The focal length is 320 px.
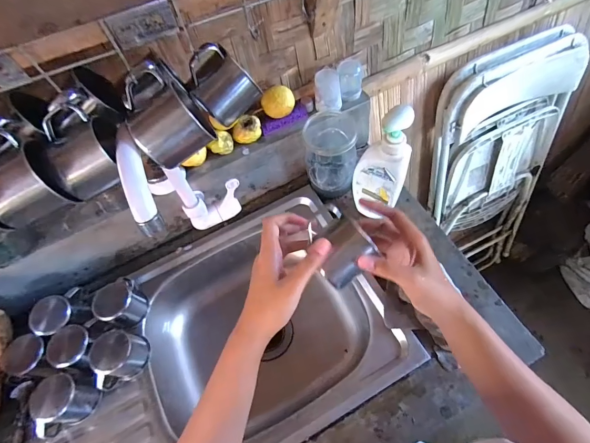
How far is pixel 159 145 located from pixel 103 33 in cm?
10.2

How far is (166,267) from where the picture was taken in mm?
645

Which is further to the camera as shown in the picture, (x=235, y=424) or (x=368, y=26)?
(x=368, y=26)

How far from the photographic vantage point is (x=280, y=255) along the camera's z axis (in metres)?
0.331

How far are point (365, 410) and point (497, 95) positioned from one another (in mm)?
909

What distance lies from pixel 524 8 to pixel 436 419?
37.59 inches

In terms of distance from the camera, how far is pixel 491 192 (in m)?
0.973

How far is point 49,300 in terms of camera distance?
1.814 ft

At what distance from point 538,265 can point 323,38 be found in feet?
4.310

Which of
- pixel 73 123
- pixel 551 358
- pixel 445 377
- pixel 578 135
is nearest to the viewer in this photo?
pixel 73 123

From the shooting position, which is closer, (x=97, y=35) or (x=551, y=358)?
(x=97, y=35)

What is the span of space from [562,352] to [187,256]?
156.5cm

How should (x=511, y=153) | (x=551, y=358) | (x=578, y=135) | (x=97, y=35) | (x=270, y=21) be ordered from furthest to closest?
(x=551, y=358) > (x=578, y=135) > (x=511, y=153) > (x=270, y=21) > (x=97, y=35)

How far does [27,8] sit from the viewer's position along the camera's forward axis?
0.969 feet

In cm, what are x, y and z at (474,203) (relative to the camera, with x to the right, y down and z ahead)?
(58.0, -5.8, 99.2)

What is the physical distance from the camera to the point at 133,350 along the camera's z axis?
0.542 metres

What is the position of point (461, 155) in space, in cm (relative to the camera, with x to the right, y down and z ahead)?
(45.7, -18.0, 84.5)

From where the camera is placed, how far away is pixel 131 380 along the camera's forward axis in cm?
56.0

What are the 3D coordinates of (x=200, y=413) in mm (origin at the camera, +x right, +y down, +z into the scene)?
(-87, 178, 294)

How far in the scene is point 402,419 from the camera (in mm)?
460

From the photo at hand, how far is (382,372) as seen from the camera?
1.617ft

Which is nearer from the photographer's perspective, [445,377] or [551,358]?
[445,377]

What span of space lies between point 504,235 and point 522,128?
1.964ft
